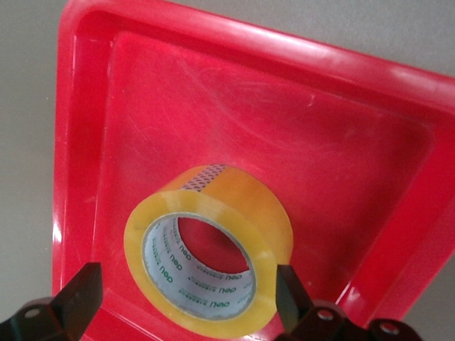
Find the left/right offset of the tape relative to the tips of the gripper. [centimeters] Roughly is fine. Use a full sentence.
The side-to-side move that centers the gripper on the tape is 1 cm to the right.
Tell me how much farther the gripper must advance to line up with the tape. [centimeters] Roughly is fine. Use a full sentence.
Looking down the gripper's axis, the fingertips are behind the tape by 8 cm.
